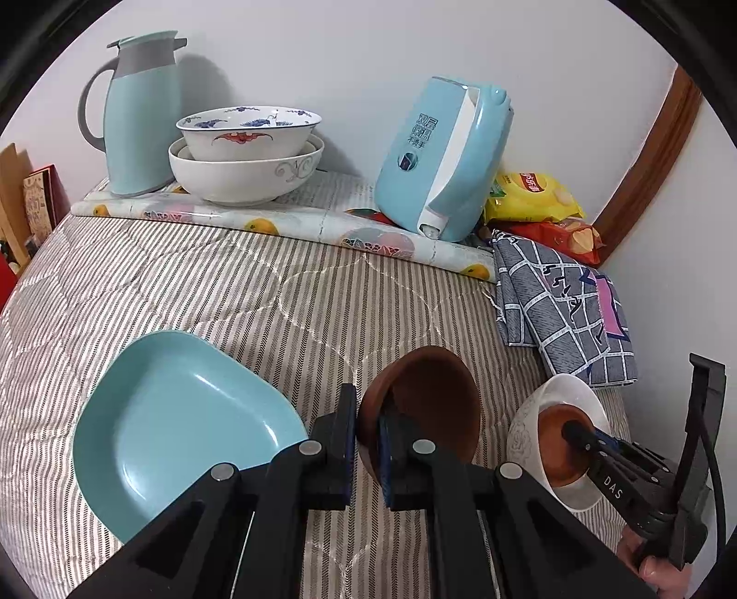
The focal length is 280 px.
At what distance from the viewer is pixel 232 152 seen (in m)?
0.222

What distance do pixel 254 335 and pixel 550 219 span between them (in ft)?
1.382

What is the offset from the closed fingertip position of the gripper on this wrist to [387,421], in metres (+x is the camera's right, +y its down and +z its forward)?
(0.008, -0.001, -0.040)

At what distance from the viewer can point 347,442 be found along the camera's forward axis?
0.079m

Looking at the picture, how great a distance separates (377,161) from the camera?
1.318 feet

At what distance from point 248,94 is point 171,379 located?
40.4 cm

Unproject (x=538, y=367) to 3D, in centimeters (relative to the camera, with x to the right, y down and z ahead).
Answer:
(20.0, 5.4, 27.7)

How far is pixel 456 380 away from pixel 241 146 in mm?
275

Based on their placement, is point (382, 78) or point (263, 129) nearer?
point (263, 129)

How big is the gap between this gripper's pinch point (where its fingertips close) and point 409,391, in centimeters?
2.2

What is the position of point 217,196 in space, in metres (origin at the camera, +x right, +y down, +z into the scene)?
(-0.153, -0.130, 0.247)

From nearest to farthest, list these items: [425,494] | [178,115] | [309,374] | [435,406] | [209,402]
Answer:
[425,494]
[435,406]
[209,402]
[309,374]
[178,115]

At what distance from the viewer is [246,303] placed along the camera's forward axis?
232 mm

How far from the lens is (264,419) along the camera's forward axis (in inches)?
6.26

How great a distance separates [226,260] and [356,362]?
0.536ft

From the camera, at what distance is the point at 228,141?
211 millimetres

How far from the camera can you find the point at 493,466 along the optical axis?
19.9 centimetres

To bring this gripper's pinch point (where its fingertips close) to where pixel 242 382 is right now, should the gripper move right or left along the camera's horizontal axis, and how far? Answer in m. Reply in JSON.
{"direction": "left", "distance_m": 0.073}

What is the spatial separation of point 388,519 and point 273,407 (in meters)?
0.112

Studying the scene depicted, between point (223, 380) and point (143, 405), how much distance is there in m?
0.064

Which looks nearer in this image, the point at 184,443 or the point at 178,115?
the point at 184,443

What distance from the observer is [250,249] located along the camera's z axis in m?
0.270

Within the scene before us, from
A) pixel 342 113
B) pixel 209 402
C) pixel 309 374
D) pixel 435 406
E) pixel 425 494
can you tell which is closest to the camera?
pixel 425 494

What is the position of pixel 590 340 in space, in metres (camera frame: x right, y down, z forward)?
(0.295, 0.026, 0.282)

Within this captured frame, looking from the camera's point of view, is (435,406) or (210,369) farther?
(210,369)

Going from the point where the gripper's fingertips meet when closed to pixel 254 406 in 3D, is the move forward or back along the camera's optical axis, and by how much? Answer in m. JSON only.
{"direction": "forward", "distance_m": 0.029}

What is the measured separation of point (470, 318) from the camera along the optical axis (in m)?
0.291
